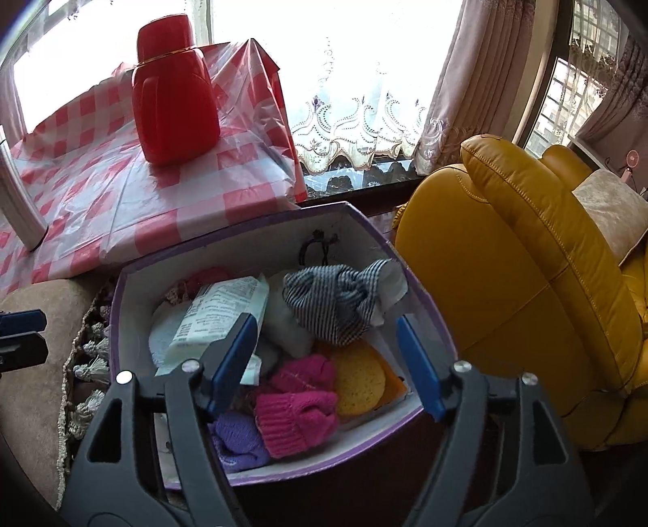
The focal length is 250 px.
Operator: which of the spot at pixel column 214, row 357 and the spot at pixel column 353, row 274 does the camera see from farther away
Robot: the spot at pixel column 353, row 274
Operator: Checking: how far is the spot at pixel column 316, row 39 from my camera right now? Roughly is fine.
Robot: 59cm
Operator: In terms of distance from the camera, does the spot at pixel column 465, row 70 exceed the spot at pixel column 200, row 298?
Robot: yes
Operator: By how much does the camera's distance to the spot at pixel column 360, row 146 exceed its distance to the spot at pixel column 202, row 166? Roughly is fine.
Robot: 72cm
